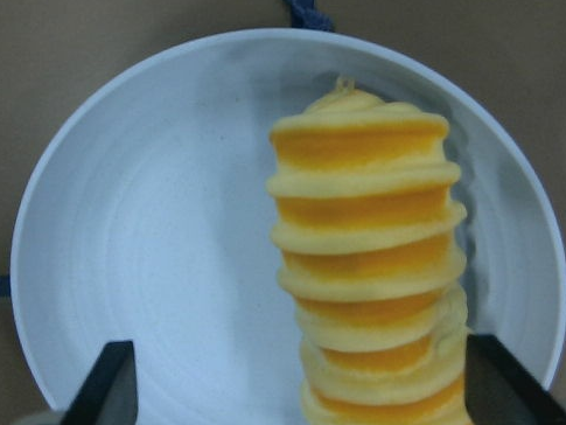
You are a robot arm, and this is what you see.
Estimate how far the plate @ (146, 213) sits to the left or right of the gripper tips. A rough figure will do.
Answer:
Left: 57 mm
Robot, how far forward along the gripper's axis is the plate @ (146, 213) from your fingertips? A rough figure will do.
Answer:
Approx. 63 mm
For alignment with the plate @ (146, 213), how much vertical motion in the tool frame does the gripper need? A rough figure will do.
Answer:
Up: 27 mm
